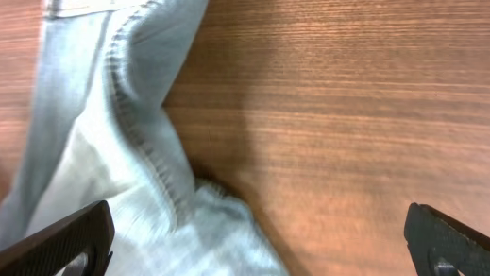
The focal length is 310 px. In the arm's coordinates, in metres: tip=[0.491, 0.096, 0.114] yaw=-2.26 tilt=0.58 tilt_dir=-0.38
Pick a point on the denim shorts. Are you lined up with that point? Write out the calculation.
Denim shorts: at (101, 30)
Going straight down, the gripper lands at: (299, 175)
Gap right in the picture: about -0.167 m
Gap up in the picture: about 0.116 m
Picture right, in the arm's axes = (cos(yaw), sin(yaw)) = (cos(-2.26), sin(-2.26)) = (-0.636, -0.772)
Picture up, in the arm's axes = (-sin(yaw), cos(yaw)) = (0.772, -0.636)
Move = gap right * picture right + gap up * picture up = -0.167 * (-0.636, -0.772) + 0.116 * (0.772, -0.636) = (0.196, 0.055) m
Target = tip + move = (0.491, 0.096) + (0.196, 0.055) = (0.687, 0.151) m
Distance to move = sqrt(0.196^2 + 0.055^2) = 0.204 m
Lined up (within 0.02 m)? 0.204 >= 0.02, so no
